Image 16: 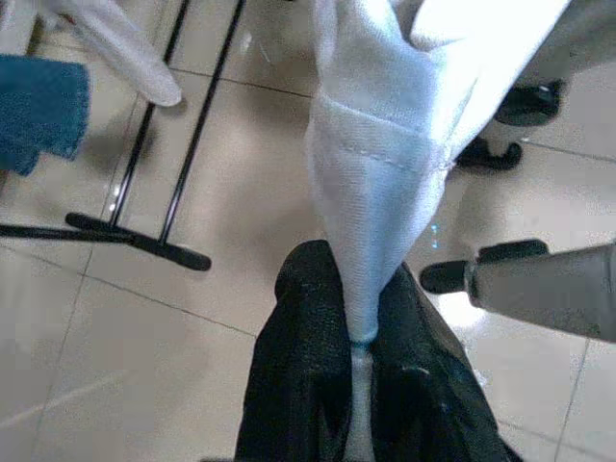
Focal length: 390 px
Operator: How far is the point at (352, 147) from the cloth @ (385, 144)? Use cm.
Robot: 0.5 cm
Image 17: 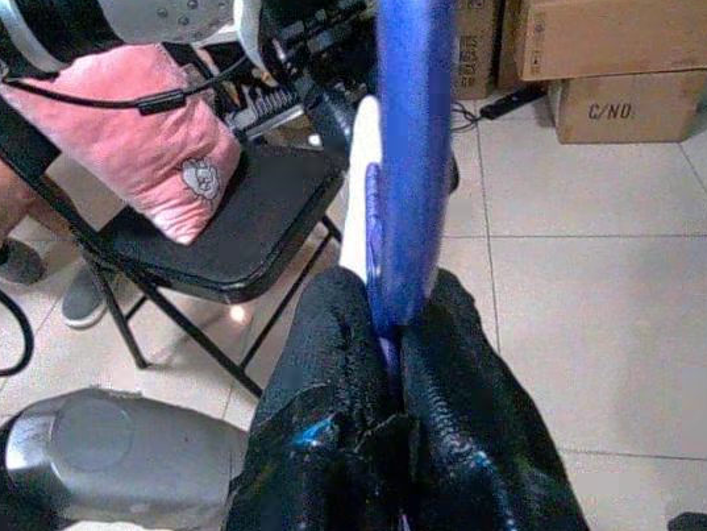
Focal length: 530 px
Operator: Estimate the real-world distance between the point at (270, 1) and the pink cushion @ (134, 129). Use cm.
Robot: 67.8 cm
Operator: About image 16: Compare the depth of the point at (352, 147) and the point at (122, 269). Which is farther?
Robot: the point at (122, 269)
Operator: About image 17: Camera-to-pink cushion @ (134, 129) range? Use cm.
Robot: 81.6 cm
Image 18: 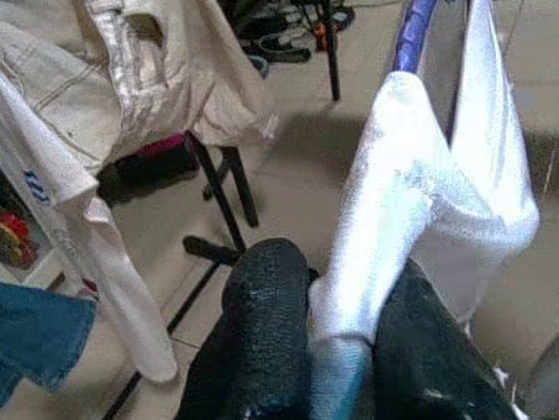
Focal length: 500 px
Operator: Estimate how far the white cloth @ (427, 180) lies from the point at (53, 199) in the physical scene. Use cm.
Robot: 52.9 cm
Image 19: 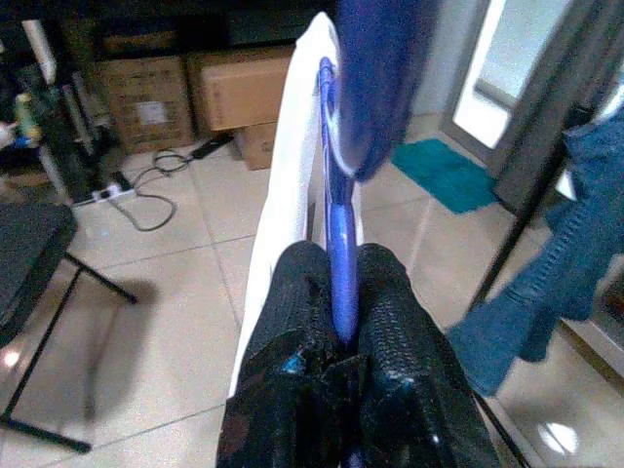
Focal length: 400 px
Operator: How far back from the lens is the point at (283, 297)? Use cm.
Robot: 7.1 cm
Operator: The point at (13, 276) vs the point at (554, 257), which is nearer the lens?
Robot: the point at (554, 257)
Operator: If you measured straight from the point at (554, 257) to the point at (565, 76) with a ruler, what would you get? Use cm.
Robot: 95.0 cm
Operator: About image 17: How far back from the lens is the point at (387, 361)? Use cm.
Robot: 7.0 cm
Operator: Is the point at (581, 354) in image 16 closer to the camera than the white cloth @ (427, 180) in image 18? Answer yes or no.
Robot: no
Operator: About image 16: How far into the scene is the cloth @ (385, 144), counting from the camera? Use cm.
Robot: 5.9 cm
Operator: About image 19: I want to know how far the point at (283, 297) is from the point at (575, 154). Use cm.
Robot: 46.1 cm
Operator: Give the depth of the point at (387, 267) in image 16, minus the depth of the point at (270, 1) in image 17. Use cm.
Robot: -15.6 cm
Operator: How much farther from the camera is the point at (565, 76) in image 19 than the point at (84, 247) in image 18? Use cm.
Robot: 45.3 cm
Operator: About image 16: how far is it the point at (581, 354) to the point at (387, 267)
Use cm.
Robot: 85.9 cm
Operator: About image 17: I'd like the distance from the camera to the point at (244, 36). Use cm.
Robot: 24.1 cm
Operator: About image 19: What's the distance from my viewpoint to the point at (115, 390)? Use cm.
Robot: 92.7 cm
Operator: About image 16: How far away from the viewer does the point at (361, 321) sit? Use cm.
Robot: 6.4 cm
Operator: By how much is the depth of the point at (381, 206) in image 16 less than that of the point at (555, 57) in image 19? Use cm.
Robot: 104.6 cm
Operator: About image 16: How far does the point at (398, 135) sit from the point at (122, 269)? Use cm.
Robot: 94.3 cm
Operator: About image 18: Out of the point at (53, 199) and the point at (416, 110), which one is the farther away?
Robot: the point at (53, 199)
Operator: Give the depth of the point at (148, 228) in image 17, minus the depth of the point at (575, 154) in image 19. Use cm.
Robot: 52.3 cm
